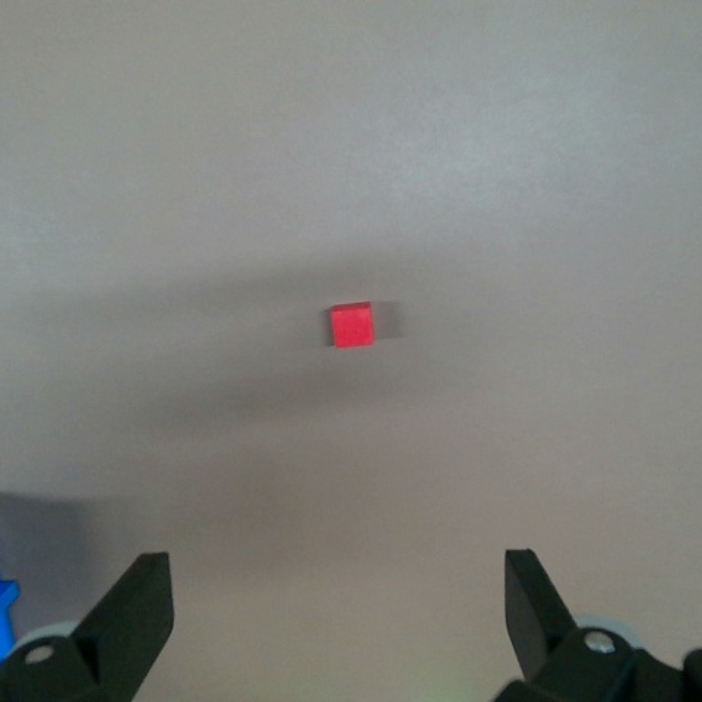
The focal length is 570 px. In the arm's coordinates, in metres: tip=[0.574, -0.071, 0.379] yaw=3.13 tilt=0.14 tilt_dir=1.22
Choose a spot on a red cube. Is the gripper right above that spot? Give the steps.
Red cube: pixel (351, 321)
Spot straight below the gripper: (380, 314)
Gap right in the picture ≈ -0.025 m
Gap up in the picture ≈ -0.001 m
Picture right, in the arm's axes = (cos(yaw), sin(yaw)) = (cos(3.13), sin(3.13)) = (-1.000, 0.012)
Picture up, in the arm's axes = (-sin(yaw), cos(yaw)) = (-0.012, -1.000)
Move = gap right × picture right + gap up × picture up = -0.025 × (-1.000, 0.012) + (-0.001) × (-0.012, -1.000) = (0.025, 0.001) m
Goal = tip + move = (0.574, -0.071) + (0.025, 0.001) = (0.599, -0.070) m
Length of the move = √(0.025² + 0.001²) = 0.025 m
Lined up (within 0.02 m)? 0.025 ≥ 0.02, so no
